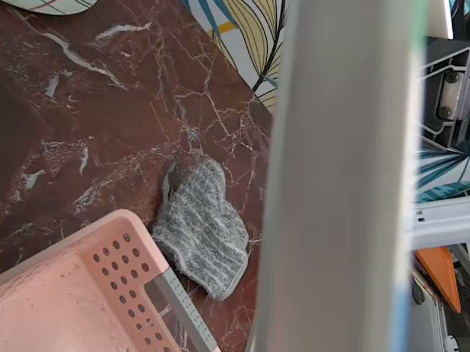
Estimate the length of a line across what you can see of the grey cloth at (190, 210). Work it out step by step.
Real size ≈ 18.2 cm
Endpoints: (173, 162), (223, 299)
Size in the image = sqrt((223 - 173)^2 + (299 - 162)^2) = 146 px
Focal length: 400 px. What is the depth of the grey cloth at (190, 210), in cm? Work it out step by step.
Distance = focal length * real size / size in the image = 400 * 18.2 / 146 = 49.9 cm
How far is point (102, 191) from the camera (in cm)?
43.8
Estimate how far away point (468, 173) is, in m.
0.851
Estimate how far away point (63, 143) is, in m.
0.426
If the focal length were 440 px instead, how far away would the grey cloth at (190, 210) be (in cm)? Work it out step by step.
Distance = focal length * real size / size in the image = 440 * 18.2 / 146 = 54.8 cm
